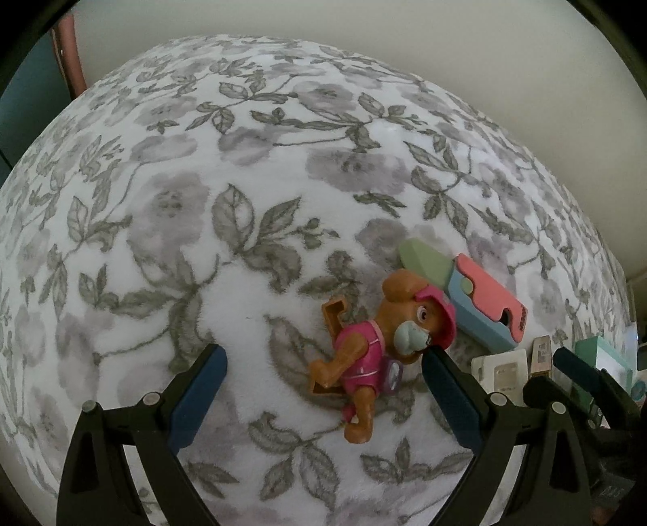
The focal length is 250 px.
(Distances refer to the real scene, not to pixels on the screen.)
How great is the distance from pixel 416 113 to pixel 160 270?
0.28 metres

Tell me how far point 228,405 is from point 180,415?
44mm

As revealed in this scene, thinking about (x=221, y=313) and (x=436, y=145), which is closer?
(x=221, y=313)

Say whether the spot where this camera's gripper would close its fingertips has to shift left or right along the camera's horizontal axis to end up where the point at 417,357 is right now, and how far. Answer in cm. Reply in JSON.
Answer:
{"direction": "right", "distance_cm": 4.5}

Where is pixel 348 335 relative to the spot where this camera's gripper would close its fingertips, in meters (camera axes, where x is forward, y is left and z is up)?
(-0.032, -0.011, 0.012)

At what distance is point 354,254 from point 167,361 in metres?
0.12

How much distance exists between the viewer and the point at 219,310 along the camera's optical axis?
12.0 centimetres

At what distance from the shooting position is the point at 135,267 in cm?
11.9

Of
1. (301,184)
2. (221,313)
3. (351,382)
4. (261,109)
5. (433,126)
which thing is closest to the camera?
(351,382)

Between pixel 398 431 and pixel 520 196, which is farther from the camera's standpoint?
pixel 520 196

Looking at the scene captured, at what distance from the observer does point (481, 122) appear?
0.25 m

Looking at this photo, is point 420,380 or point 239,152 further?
point 239,152

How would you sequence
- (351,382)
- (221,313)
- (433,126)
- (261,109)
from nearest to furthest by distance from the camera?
(351,382)
(221,313)
(261,109)
(433,126)

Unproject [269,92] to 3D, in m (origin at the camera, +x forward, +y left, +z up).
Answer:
(0.196, 0.054, 0.188)

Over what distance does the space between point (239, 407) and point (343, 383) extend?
5.3 cm

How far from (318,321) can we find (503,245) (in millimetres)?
168

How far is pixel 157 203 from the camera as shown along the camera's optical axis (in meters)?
0.14

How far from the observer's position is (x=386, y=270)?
14.3 cm

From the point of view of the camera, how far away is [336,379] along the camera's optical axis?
0.303 feet

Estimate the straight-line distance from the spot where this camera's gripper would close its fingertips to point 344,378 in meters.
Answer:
0.04

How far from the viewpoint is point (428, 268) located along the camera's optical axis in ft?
0.43

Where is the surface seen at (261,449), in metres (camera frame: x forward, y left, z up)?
(0.099, 0.030, -0.084)

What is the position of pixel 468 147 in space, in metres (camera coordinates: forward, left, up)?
(0.210, -0.158, 0.142)

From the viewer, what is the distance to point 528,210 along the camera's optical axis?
194mm

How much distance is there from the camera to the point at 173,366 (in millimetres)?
105

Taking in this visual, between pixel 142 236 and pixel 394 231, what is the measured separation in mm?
162

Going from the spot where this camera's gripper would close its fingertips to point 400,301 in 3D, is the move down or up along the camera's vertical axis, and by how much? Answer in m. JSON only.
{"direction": "up", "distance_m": 0.024}
